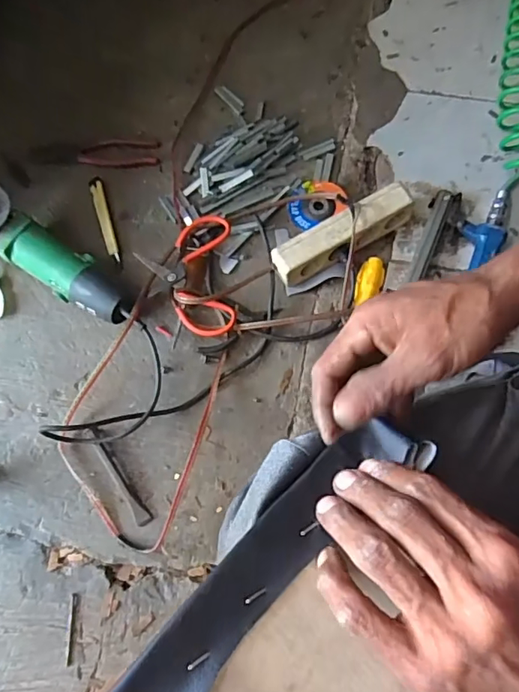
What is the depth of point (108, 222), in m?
0.756
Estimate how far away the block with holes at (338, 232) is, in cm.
70.1
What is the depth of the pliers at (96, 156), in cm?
78.8
